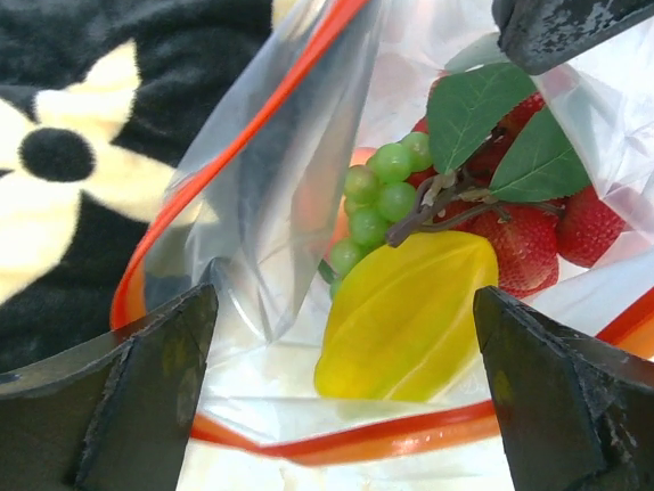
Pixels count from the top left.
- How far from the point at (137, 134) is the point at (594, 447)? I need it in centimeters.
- Around 25.1 centimeters.
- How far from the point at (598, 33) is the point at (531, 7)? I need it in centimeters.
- Around 1.5 centimeters.
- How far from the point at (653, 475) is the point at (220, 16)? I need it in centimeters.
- Around 28.5 centimeters.
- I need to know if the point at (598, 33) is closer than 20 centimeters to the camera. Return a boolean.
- True
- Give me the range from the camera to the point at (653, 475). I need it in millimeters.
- The point at (653, 475) sits about 63 millimeters away.
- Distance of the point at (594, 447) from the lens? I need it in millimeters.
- About 77 millimeters from the camera.
